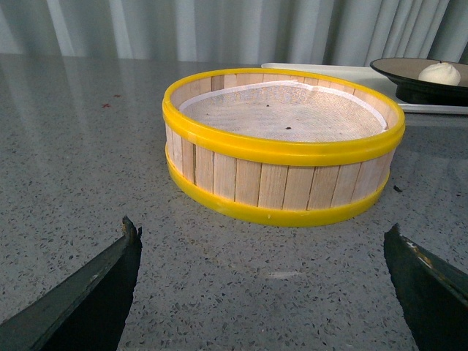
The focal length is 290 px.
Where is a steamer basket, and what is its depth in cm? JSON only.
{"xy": [260, 179], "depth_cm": 19.9}
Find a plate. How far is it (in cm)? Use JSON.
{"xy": [406, 87], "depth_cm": 45.1}
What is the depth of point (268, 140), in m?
0.190
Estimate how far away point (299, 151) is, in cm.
18.6
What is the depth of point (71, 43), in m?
0.682
